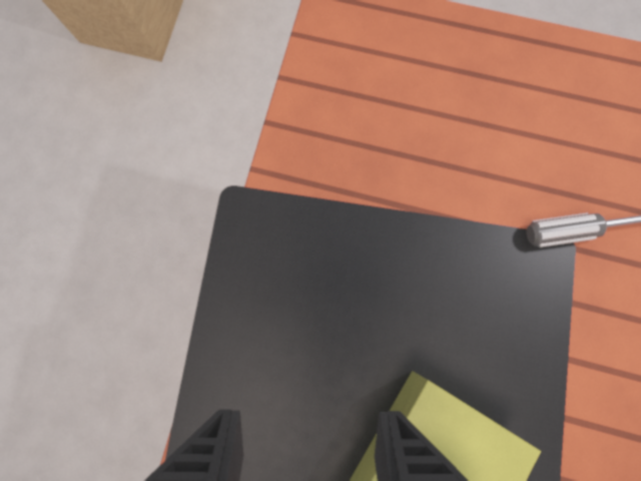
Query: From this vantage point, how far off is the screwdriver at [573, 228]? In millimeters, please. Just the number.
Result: 424
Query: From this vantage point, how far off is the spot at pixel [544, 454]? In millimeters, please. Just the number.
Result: 413
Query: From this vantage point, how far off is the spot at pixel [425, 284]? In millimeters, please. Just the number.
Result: 443
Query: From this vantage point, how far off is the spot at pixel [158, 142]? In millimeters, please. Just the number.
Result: 1322
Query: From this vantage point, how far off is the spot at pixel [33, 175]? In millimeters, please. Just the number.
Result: 1315
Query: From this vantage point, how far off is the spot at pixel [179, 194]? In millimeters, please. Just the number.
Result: 1292
